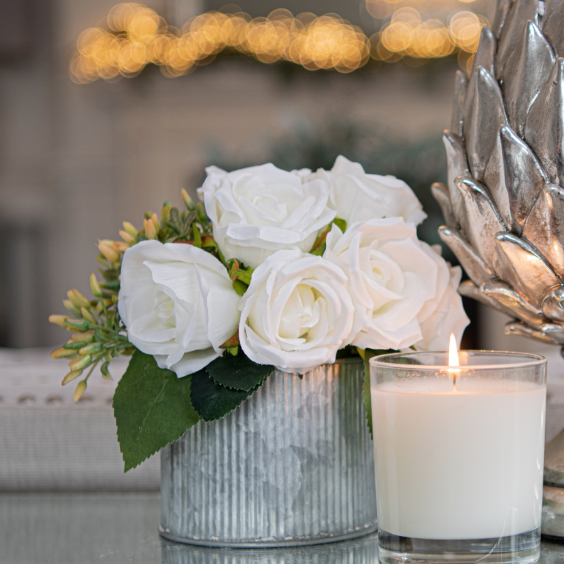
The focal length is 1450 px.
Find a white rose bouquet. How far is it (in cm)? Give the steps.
Location: (253, 293)
Endpoints: (54, 356), (416, 238)
Span in the image = √((416 - 54)² + (356 - 238)²) = 381 px
Physical span ≈ 17.1 cm
Depth = focal length · physical span / span in the image = 1450 · 17.1 / 381 = 65.1 cm
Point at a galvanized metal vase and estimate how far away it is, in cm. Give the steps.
Location: (276, 466)
Endpoints: (161, 521), (366, 425)
Span in the image = √((366 - 161)² + (521 - 425)²) = 226 px
Physical span ≈ 10.5 cm
Depth = focal length · physical span / span in the image = 1450 · 10.5 / 226 = 67.4 cm
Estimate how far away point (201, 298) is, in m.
0.633
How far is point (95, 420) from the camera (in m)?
0.801
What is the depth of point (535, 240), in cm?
65.4
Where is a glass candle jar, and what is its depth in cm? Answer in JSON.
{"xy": [459, 460], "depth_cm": 62.5}
